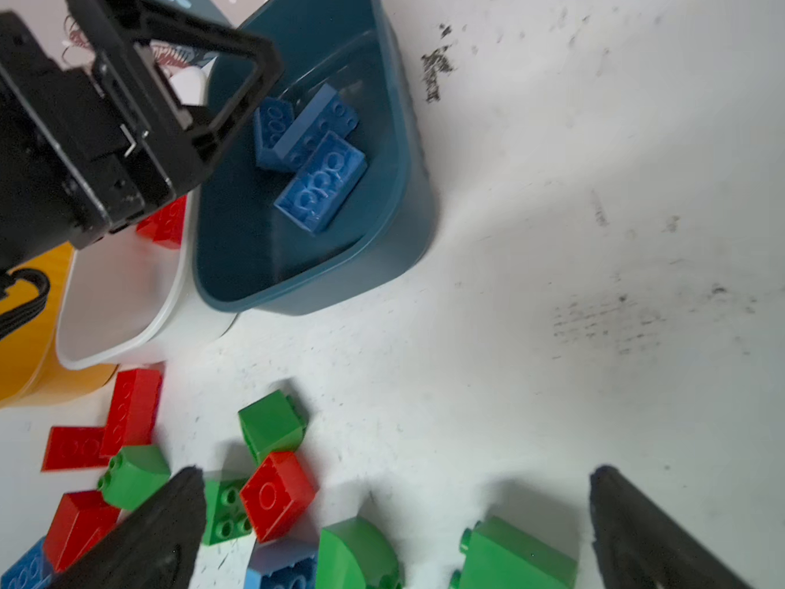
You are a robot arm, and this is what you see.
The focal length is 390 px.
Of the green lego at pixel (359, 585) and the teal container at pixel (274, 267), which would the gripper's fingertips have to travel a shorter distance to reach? green lego
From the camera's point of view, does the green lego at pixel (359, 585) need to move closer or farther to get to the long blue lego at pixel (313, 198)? farther
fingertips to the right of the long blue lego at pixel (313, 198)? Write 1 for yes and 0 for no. 1
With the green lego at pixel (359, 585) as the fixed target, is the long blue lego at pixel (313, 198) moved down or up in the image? down
